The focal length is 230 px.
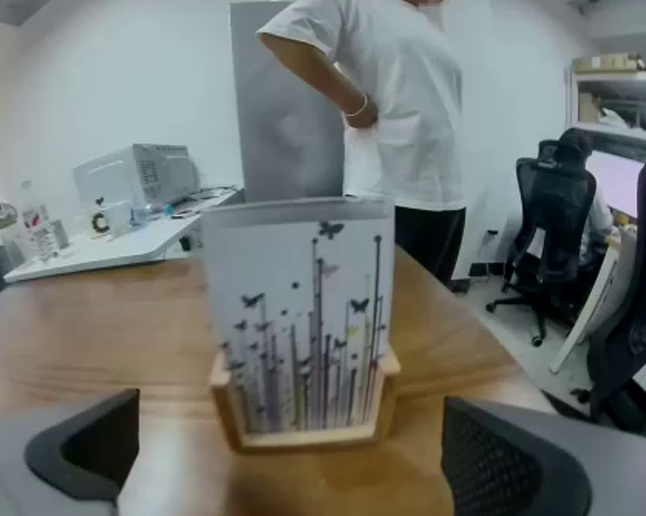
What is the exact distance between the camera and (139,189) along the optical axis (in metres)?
0.62

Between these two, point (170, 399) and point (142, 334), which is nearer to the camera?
point (170, 399)

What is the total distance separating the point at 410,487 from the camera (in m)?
0.10

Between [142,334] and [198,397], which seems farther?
[142,334]

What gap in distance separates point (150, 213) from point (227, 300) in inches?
30.87

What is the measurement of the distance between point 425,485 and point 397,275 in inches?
10.52

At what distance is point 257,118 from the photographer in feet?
2.57

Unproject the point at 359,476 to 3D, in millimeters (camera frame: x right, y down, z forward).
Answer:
(27, 127, 105)

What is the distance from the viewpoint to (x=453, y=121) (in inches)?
22.41

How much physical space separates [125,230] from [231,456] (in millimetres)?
693

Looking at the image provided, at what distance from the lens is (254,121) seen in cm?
78.5

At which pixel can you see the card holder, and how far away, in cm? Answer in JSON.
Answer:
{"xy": [300, 337], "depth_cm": 10.5}

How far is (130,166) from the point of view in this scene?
0.58 m

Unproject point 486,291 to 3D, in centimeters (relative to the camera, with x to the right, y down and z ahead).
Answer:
(161.2, 28.5, 212.0)

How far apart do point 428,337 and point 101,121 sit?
6.761ft

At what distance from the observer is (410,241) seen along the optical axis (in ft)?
2.31

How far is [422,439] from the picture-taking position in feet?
0.42

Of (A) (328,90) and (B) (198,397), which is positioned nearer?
(B) (198,397)
